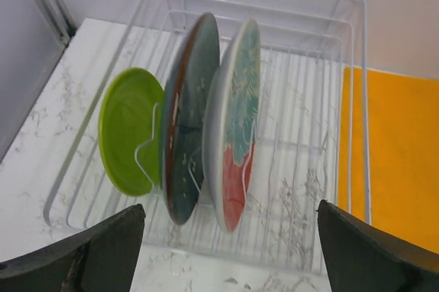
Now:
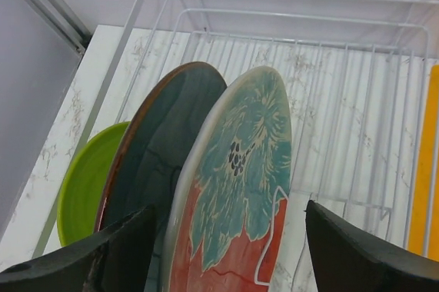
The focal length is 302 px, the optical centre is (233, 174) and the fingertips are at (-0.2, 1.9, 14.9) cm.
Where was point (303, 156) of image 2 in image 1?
[263, 119]
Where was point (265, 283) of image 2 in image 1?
[241, 202]
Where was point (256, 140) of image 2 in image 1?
[241, 83]
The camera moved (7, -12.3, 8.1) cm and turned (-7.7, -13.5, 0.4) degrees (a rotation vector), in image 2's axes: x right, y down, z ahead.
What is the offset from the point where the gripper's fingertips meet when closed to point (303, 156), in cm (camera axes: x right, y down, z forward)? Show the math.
Same point in image 1: (263, 119)
Lens distortion: small
Without the rotation = (263, 119) rotated by (7.7, 13.5, -0.4) degrees = (340, 71)
Parallax in y = 71 - 156 = -85 px
Pixels from centre = 71 - 174 = -103 px
Depth = (focal length * move down - pixels from centre * move ahead) / parallax = (302 * (-12.3) - (-103) * 8.1) / (-85) = (-3714.6 - (-834.3)) / (-85) = -2880.3 / (-85) = 33.9 cm
Right of the camera = (x - centre x) * depth / focal length = (303 - 233) * 33.9 / 302 = 7.9 cm
Down from the camera = (y - centre y) * depth / focal length = (156 - 174) * 33.9 / 302 = -2.0 cm
Offset = (right, down, depth) - fingertips = (7.9, -2.0, 33.9) - (-0.2, 1.9, 14.9) = (8.1, -3.9, 19.0) cm
If I closed now, would that point be between the fingertips? no
